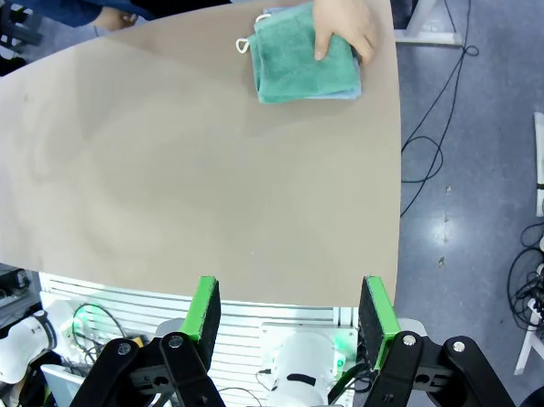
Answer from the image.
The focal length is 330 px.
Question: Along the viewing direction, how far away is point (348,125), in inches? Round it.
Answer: 22

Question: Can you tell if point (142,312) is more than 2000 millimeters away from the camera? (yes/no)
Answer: no

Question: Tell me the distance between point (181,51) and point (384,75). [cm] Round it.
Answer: 40

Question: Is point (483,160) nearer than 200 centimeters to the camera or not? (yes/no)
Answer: yes

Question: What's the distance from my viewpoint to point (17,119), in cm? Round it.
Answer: 74

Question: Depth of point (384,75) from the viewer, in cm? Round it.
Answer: 54

